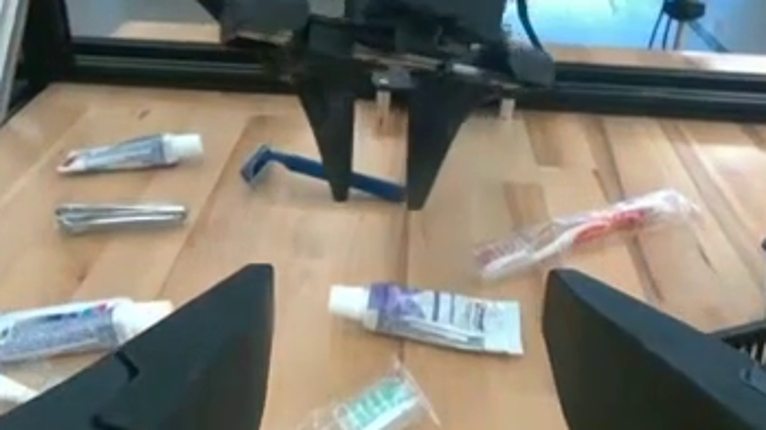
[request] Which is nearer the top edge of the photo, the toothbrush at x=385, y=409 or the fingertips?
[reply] the fingertips
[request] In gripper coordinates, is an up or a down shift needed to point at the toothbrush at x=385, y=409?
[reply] down
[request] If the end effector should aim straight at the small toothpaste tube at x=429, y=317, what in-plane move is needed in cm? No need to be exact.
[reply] right by 3 cm, down by 14 cm
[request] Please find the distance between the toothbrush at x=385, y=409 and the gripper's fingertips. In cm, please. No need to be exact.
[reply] 22 cm
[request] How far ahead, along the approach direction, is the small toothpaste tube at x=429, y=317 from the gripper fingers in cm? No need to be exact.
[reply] 22 cm
